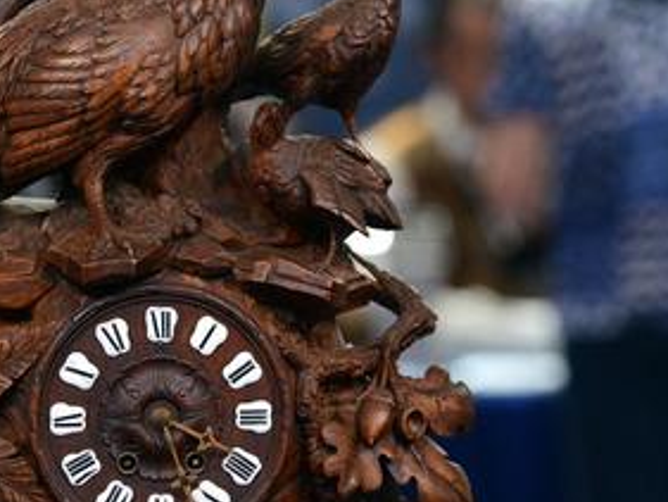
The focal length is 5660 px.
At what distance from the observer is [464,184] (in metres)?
12.8

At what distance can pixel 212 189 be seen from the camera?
489 cm

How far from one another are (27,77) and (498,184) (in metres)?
5.39

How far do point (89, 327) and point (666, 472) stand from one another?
552 cm

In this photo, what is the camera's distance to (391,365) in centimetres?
486

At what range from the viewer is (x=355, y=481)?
15.7 ft

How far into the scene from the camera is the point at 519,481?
1050 cm

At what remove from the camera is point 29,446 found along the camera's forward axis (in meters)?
4.79

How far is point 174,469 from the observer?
4780 mm

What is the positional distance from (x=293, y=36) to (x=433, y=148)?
8.02 metres

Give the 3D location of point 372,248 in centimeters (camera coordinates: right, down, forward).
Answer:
(7, 0, 1116)

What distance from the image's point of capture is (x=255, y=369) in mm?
4802

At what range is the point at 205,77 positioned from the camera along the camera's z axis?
4.82 metres

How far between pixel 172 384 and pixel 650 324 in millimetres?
5319

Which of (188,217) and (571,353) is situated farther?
(571,353)

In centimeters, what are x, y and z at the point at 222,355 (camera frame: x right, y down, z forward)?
(-9, 9, 479)

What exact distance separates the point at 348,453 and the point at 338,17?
0.40 metres

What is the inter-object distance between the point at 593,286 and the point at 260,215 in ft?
17.3

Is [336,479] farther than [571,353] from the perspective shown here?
No

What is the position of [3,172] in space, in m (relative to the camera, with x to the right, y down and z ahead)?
(-0.28, -0.07, 4.86)
